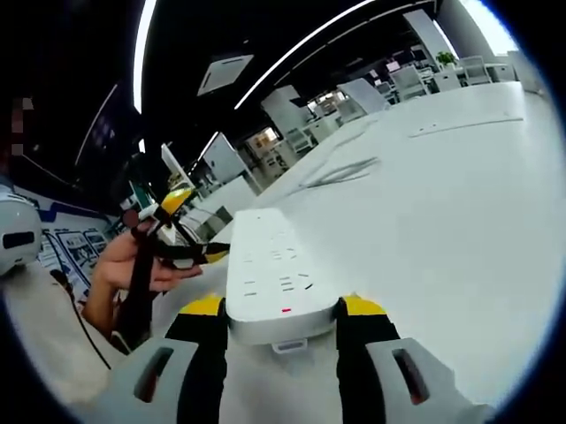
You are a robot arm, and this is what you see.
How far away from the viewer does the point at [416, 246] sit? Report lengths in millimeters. 119 mm
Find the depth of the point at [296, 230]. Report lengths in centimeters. 26.2 cm
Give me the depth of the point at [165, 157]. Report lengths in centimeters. 301.4 cm
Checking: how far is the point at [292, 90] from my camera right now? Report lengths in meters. 4.548 m
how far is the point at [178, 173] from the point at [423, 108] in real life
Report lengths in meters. 3.566 m
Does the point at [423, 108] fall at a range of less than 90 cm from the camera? yes
